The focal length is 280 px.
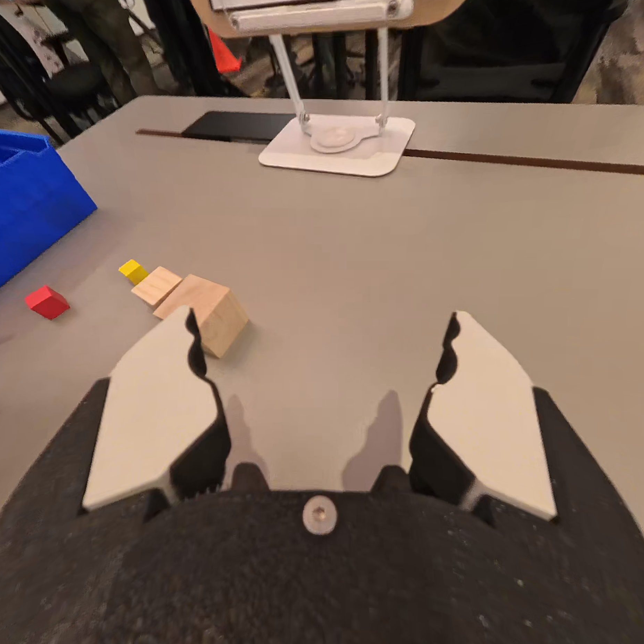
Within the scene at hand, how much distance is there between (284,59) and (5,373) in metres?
0.522

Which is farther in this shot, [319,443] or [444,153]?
[444,153]

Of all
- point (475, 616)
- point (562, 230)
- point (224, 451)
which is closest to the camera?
point (475, 616)

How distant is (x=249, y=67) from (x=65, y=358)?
13.119ft

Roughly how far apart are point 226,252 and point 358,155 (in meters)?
0.251

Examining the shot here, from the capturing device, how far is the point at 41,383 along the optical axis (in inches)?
11.19

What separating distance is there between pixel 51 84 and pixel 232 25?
2.521 meters

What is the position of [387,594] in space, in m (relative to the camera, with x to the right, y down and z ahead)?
(0.010, 0.040, 0.041)

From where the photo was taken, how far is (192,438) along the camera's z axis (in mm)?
65

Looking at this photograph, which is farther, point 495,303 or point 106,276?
point 106,276

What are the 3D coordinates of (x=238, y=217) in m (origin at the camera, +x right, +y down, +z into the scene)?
(-0.116, -0.146, 0.389)

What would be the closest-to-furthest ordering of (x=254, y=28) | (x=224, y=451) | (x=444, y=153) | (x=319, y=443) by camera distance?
(x=224, y=451) → (x=319, y=443) → (x=254, y=28) → (x=444, y=153)

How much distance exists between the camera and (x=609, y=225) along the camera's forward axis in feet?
0.955

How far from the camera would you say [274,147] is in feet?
1.549

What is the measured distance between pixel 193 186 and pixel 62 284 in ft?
0.755

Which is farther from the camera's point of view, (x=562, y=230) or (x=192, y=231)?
(x=192, y=231)

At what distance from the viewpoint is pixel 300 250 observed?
1.100 ft

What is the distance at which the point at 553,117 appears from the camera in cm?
41.0

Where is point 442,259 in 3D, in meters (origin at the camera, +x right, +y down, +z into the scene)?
(0.130, -0.066, 0.298)

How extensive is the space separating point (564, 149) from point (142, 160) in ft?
2.227

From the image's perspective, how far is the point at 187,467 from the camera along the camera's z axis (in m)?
0.062

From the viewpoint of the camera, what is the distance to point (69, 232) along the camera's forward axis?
42.6cm

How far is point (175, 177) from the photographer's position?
1.545 feet
